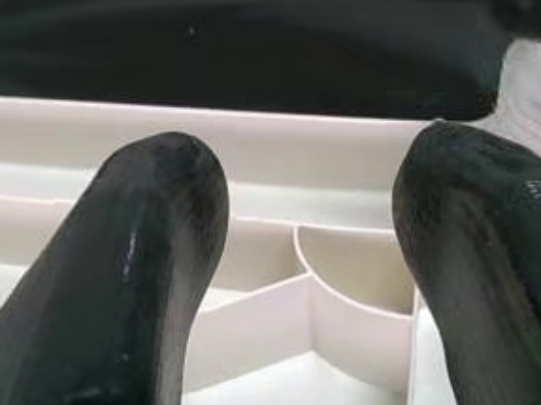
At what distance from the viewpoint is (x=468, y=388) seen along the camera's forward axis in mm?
80

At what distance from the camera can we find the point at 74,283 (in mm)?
66

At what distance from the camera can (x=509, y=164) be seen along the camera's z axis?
0.078 metres

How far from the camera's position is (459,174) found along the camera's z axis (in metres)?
0.081

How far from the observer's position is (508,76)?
0.231 meters

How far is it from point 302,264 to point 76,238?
15.4 centimetres

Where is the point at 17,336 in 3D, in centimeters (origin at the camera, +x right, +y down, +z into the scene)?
(-2.1, 1.1, 6.3)

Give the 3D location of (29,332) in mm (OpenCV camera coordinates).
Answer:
(-20, 10, 63)

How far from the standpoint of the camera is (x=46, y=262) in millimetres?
70

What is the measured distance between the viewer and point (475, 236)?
0.248 ft

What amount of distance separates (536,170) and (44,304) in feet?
0.159

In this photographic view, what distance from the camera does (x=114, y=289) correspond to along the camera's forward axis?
65 millimetres

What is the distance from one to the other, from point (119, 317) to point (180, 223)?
1.8cm

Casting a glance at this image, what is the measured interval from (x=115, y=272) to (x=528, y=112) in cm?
18.2

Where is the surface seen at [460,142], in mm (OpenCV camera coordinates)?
(22, -7, 88)

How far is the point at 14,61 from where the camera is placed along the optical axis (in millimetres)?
398
